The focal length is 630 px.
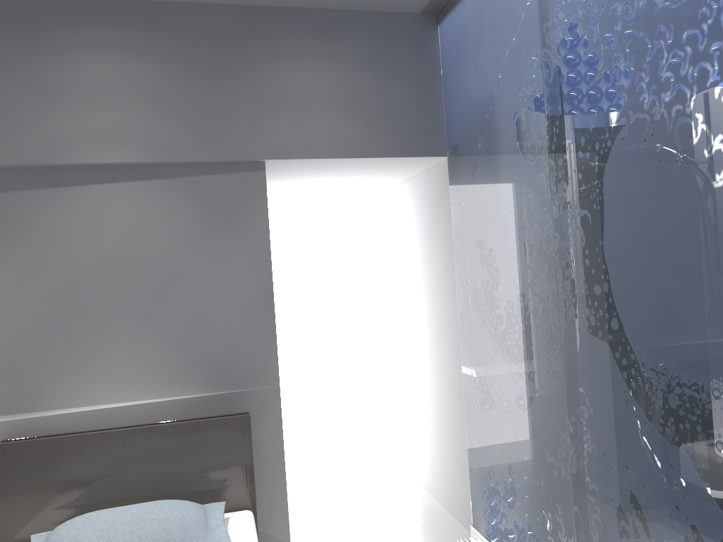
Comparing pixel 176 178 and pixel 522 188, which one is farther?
pixel 176 178

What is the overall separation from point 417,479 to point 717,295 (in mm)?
3021

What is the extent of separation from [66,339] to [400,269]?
85.4 inches

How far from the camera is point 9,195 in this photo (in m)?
2.79

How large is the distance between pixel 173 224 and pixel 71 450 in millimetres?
1079

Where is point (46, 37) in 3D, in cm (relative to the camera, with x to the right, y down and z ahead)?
(-140, -104, 278)

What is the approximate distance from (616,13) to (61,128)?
7.54ft

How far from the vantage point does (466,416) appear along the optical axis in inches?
127

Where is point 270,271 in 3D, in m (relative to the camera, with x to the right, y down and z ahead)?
(-0.44, 0.00, 3.05)

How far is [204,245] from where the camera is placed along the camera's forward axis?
9.79 ft

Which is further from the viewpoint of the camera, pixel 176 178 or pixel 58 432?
pixel 176 178

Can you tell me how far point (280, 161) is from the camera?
3.09 meters

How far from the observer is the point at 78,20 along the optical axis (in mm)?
2819

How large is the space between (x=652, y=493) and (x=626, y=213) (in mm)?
819

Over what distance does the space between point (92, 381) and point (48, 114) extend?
1211 mm

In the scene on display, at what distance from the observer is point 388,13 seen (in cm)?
321

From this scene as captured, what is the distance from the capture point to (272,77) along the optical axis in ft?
9.99

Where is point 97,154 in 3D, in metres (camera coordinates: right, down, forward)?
(-1.19, -0.53, 2.83)

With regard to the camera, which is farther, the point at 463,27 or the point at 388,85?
the point at 388,85

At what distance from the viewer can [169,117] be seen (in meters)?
2.91

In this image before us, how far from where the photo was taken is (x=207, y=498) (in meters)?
2.74

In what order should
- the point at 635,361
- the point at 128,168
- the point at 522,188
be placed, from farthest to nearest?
the point at 128,168
the point at 522,188
the point at 635,361

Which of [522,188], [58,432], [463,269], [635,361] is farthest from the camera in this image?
[463,269]
